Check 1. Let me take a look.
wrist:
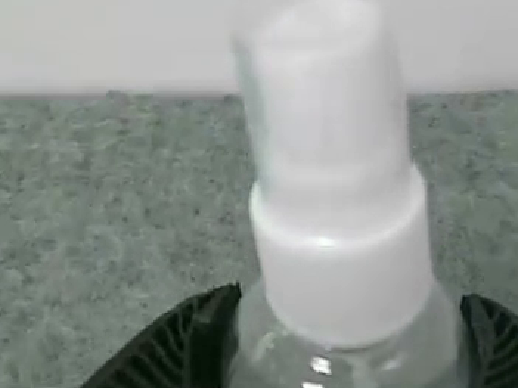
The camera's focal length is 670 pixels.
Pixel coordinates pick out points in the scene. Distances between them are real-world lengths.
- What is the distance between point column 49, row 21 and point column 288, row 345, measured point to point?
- About 29.7cm, straight-line.
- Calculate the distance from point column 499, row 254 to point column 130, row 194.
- 18.2cm or so.
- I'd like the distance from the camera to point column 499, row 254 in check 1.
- About 27.5cm.
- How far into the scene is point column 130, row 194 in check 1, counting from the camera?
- The depth is 34.6cm.
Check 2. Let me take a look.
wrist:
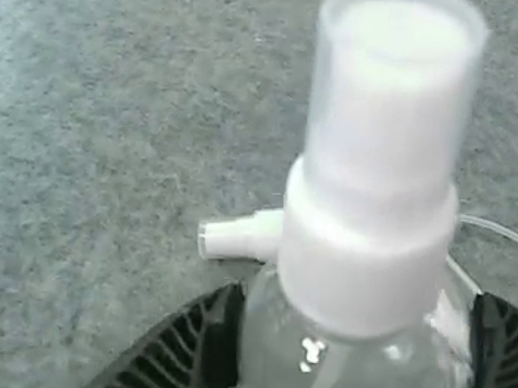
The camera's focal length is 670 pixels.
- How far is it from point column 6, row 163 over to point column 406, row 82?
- Roughly 27.7cm in a straight line.
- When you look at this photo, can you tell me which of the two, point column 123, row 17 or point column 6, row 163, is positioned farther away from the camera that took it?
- Point column 123, row 17 is the more distant one.
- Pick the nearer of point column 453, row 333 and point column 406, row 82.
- Point column 406, row 82 is the nearer one.
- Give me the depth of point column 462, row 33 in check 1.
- That's 32.6cm.
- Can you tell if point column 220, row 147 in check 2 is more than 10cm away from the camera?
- yes
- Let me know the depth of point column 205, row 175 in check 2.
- 31.2cm, roughly.
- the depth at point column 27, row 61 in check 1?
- It's about 38.5cm away.
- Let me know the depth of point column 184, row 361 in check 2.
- Around 11.5cm.
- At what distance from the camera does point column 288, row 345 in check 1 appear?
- I'd say 11.1cm.
